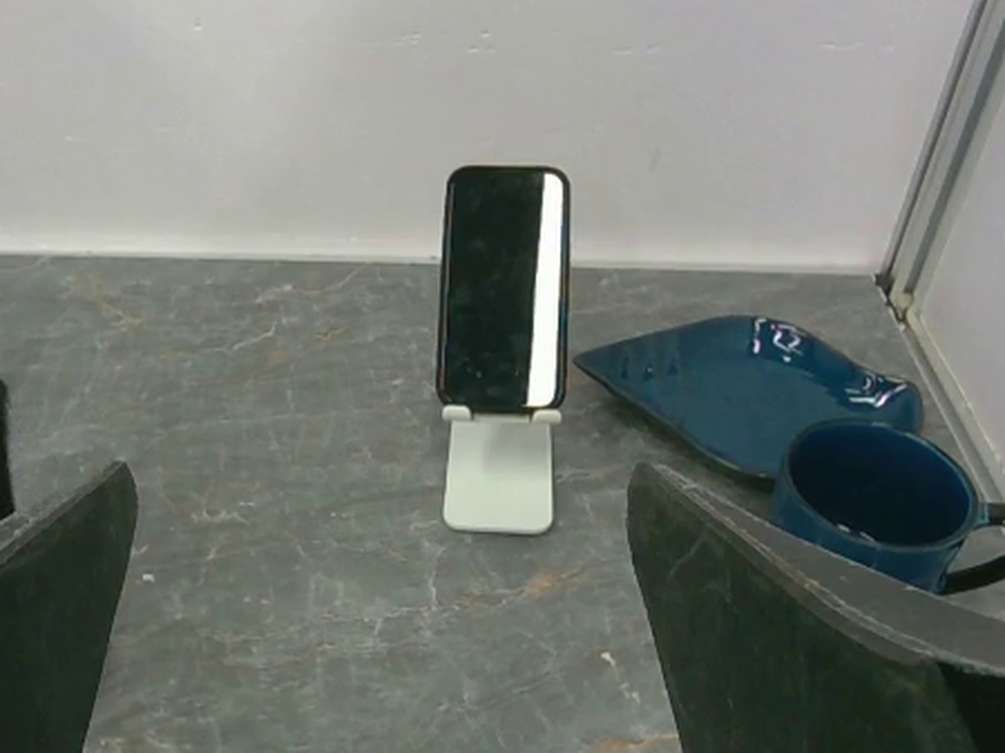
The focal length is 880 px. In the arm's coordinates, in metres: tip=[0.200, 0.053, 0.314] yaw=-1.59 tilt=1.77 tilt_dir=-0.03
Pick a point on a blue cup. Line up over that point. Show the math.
Blue cup: pixel (867, 492)
Going straight down, the gripper lands: below the picture
Gap right in the picture: about 0.248 m
Gap up in the picture: about 0.224 m
Picture right, in the arm's axes = (cos(yaw), sin(yaw)) = (cos(-1.59), sin(-1.59)) = (-0.019, -1.000)
Picture up, in the arm's axes = (-sin(yaw), cos(yaw)) = (1.000, -0.019)
Move = gap right * picture right + gap up * picture up = 0.248 * (-0.019, -1.000) + 0.224 * (1.000, -0.019) = (0.219, -0.252) m
New position = tip + move = (0.200, 0.053) + (0.219, -0.252) = (0.419, -0.199) m
Length of the move = sqrt(0.219^2 + (-0.252)^2) = 0.334 m
Lined up already (within 0.02 m)? 0.334 >= 0.02, so no
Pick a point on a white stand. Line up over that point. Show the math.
White stand: pixel (499, 454)
Going straight down, the gripper lands: below the picture
Gap right in the picture: about 0.053 m
Gap up in the picture: about 0.304 m
Picture right, in the arm's axes = (cos(yaw), sin(yaw)) = (cos(-1.59), sin(-1.59)) = (-0.019, -1.000)
Picture up, in the arm's axes = (-sin(yaw), cos(yaw)) = (1.000, -0.019)
Move = gap right * picture right + gap up * picture up = 0.053 * (-0.019, -1.000) + 0.304 * (1.000, -0.019) = (0.303, -0.059) m
New position = tip + move = (0.200, 0.053) + (0.303, -0.059) = (0.503, -0.006) m
Length of the move = sqrt(0.303^2 + (-0.059)^2) = 0.309 m
Lined up already (within 0.02 m)? 0.309 >= 0.02, so no
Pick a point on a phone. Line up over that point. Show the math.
Phone: pixel (505, 215)
Going straight down, the gripper lands: below the picture
Gap right in the picture: about 0.063 m
Gap up in the picture: about 0.359 m
Picture right, in the arm's axes = (cos(yaw), sin(yaw)) = (cos(-1.59), sin(-1.59)) = (-0.019, -1.000)
Picture up, in the arm's axes = (-sin(yaw), cos(yaw)) = (1.000, -0.019)
Move = gap right * picture right + gap up * picture up = 0.063 * (-0.019, -1.000) + 0.359 * (1.000, -0.019) = (0.358, -0.070) m
New position = tip + move = (0.200, 0.053) + (0.358, -0.070) = (0.558, -0.017) m
Length of the move = sqrt(0.358^2 + (-0.070)^2) = 0.365 m
Lined up already (within 0.02 m)? 0.365 >= 0.02, so no
